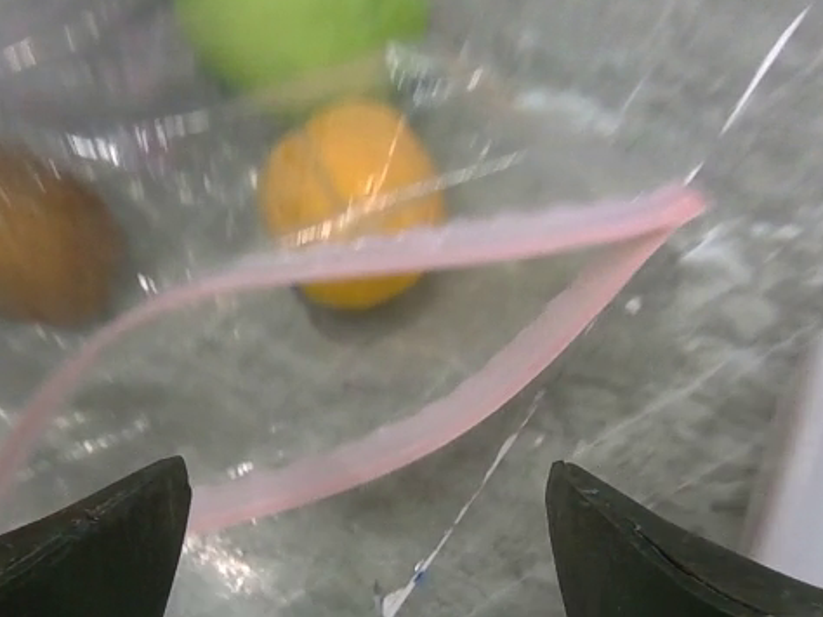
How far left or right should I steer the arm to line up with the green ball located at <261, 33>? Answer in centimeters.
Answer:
About 3.6 cm to the left, I think.
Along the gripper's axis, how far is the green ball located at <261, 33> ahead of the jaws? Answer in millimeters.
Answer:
Estimated 141 mm.
